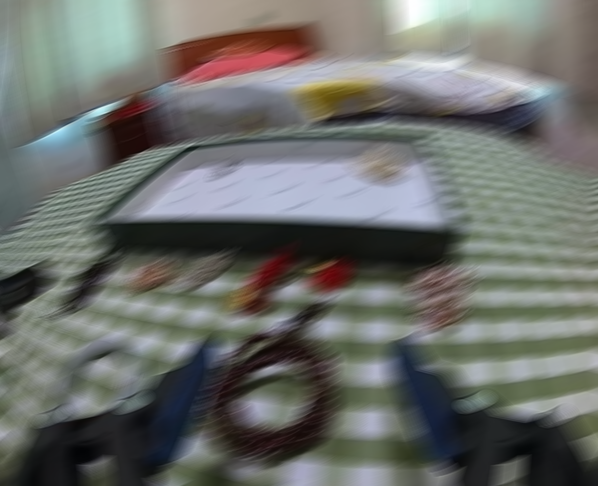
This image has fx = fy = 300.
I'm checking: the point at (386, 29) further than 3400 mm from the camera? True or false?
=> false
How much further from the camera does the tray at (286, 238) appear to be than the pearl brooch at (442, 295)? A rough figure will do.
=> approximately 49 mm
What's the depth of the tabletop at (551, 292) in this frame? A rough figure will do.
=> approximately 165 mm
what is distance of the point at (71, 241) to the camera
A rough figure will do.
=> approximately 312 mm
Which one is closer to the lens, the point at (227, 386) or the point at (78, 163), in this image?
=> the point at (227, 386)
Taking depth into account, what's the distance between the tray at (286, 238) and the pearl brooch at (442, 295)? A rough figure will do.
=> approximately 112 mm
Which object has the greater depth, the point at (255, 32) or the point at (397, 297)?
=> the point at (255, 32)
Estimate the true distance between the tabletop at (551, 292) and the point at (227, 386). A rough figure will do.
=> approximately 229 mm
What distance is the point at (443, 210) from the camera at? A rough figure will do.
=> approximately 227 mm
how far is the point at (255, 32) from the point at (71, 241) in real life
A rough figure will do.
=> approximately 2732 mm
